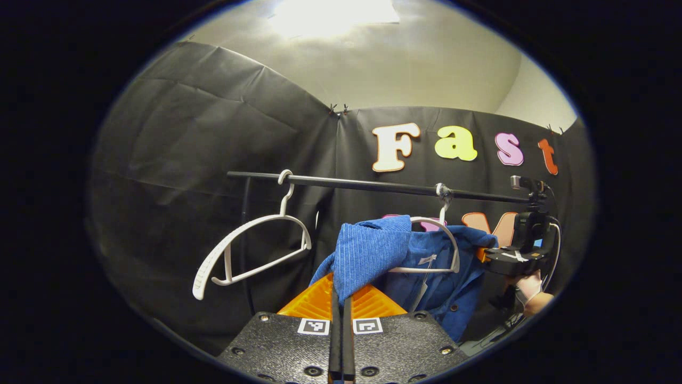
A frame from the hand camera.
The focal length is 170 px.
Question: Can you tell how far the black rail at x=373, y=185 is from the camera? Give it in m. Reply in plain English.
Answer: 0.285 meters or so.

Question: Of point x=478, y=190 and point x=439, y=192, which sits deeper in the scene? Reply in plain English.
Answer: point x=478, y=190

Question: So how far away from us is point x=410, y=317 in this picture? Give it in m. Reply in plain English.
Answer: I'd say 0.060 meters.

Question: Which is closest to the camera between point x=340, y=186 and point x=472, y=154? Reply in plain English.
Answer: Looks like point x=340, y=186.

Question: How far apart, point to point, are the black rail at x=373, y=185 and point x=439, y=192? Give it in m. Reply in plain English.
Answer: Roughly 0.125 meters.

Question: What depth does the camera see point x=246, y=260 at? Give it in m. Reply in plain English.
Answer: 0.279 meters or so.

